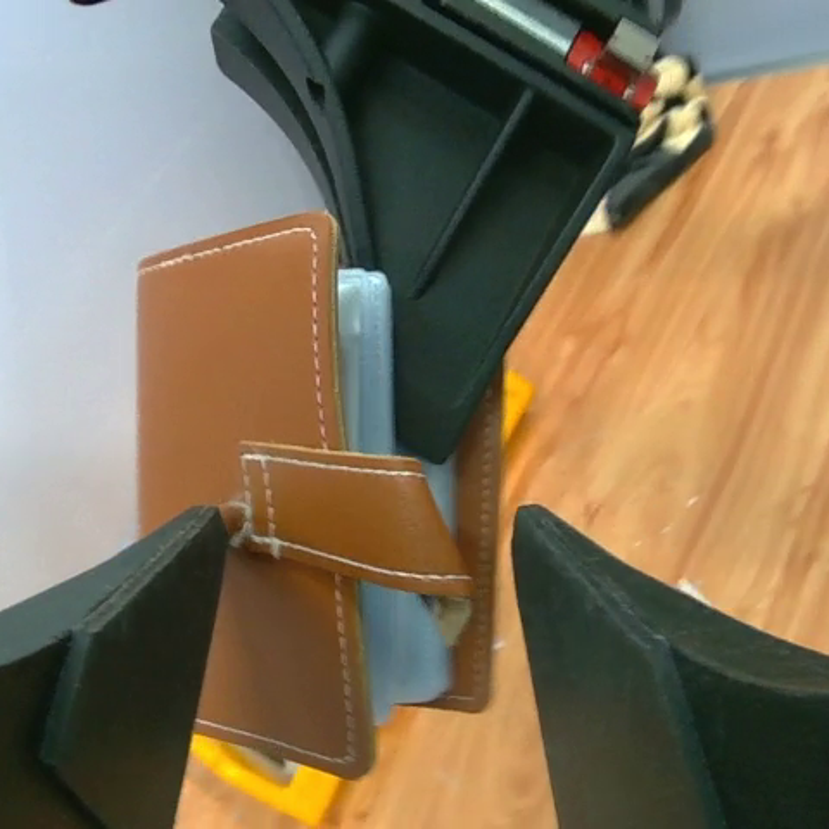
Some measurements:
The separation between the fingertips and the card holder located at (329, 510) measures 20 mm.
